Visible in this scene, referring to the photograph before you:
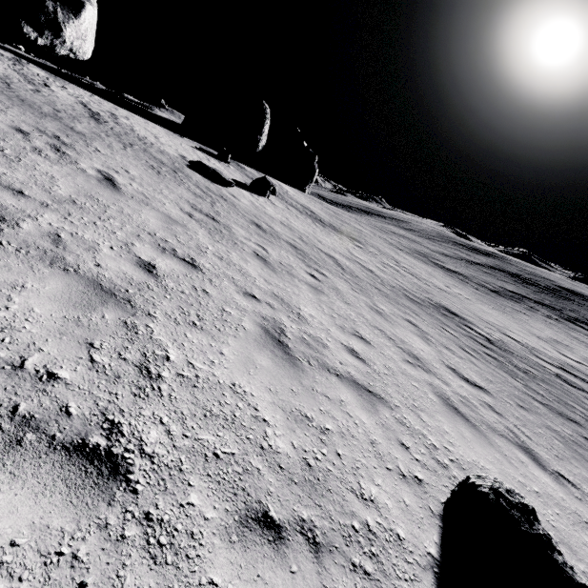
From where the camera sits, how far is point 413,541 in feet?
10.0

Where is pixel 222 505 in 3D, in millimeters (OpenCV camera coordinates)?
(-563, 1660, 2415)

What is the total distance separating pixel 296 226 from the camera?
58.2 ft

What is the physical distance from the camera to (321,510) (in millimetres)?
2838

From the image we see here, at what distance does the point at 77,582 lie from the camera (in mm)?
1671

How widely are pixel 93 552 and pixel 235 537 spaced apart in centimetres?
93

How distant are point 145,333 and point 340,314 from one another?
5331 millimetres

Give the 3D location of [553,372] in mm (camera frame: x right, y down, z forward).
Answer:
(12526, 3764, 14955)

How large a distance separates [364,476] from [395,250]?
3236 centimetres

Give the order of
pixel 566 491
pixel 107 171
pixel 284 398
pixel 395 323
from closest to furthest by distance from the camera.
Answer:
pixel 284 398 → pixel 566 491 → pixel 107 171 → pixel 395 323

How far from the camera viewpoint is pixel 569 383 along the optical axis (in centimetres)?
1427

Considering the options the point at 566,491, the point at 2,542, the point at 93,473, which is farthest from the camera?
the point at 566,491

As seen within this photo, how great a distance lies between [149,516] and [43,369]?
151 centimetres

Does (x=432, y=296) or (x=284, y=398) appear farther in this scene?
(x=432, y=296)

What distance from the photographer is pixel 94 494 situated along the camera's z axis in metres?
2.04

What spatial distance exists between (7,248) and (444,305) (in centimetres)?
1946

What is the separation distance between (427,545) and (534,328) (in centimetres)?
2727

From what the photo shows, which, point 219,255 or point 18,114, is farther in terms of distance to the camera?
point 18,114

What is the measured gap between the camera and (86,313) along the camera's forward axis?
337cm

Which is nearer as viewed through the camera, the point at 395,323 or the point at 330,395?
the point at 330,395

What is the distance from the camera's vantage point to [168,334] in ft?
12.5

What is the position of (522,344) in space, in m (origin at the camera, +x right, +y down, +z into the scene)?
(13.25, 2.91, 17.89)

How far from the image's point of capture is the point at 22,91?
34.8 feet
